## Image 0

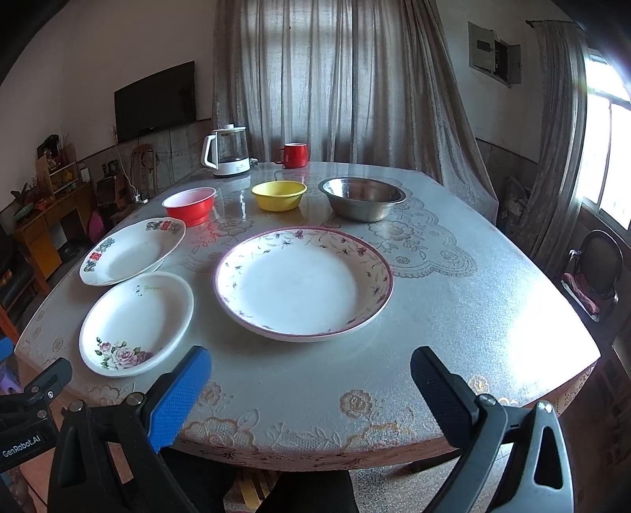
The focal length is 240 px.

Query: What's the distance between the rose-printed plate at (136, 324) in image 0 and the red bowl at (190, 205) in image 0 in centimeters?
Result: 24.9 centimeters
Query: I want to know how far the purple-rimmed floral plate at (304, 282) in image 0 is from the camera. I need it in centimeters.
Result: 29.6 centimeters
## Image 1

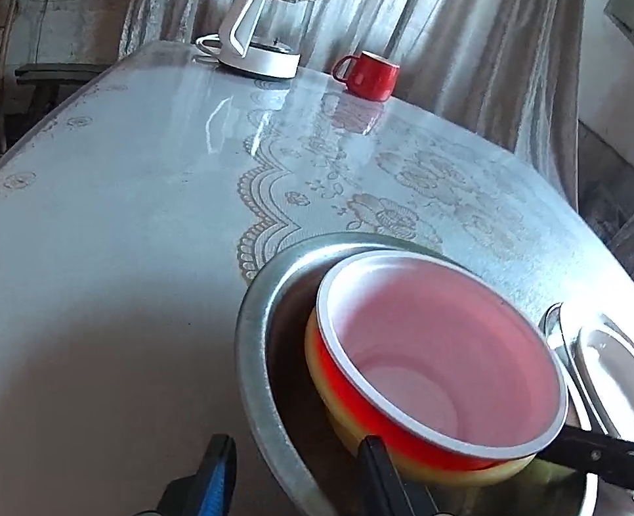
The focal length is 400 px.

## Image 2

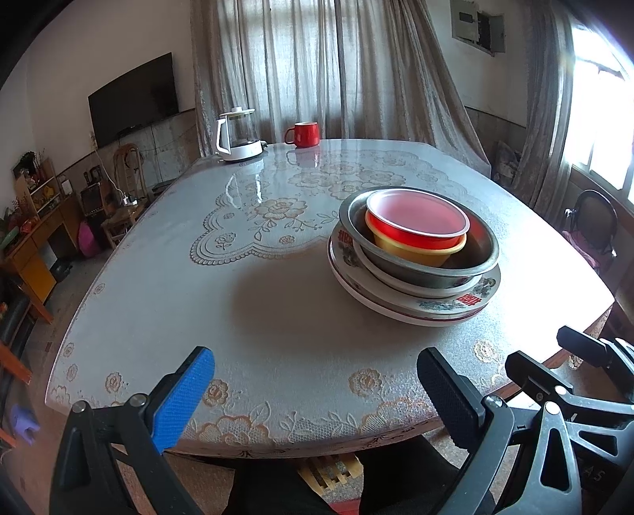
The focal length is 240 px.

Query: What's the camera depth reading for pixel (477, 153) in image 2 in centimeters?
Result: 162.4 centimeters
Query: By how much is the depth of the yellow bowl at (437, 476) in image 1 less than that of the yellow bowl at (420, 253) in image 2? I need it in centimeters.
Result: 9.4 centimeters
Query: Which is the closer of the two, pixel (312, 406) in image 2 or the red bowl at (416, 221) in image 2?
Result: Pixel (312, 406) in image 2
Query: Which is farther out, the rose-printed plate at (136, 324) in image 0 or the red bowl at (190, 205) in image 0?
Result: The red bowl
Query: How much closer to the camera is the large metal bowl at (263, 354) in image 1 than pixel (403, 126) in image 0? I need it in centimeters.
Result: 143.2 centimeters
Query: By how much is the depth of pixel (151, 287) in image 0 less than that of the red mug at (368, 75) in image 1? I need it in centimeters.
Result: 46.4 centimeters
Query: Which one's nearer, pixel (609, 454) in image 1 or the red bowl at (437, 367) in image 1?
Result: Pixel (609, 454) in image 1
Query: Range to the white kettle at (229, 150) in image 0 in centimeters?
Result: 70.7 centimeters
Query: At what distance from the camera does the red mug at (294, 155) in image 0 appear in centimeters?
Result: 78.4 centimeters
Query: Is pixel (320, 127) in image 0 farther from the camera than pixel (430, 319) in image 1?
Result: Yes
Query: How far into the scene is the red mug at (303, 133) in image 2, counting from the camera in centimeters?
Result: 73.8 centimeters
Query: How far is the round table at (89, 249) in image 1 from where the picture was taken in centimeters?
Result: 20.8 centimeters
